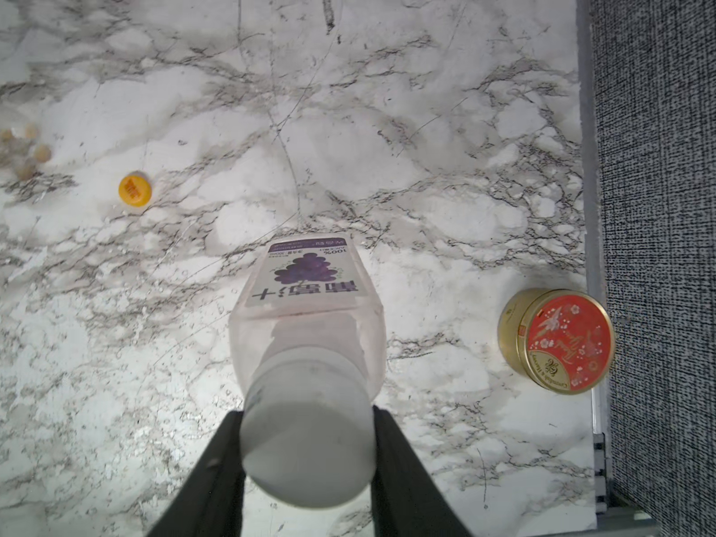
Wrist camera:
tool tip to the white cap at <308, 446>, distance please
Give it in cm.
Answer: 2.1 cm
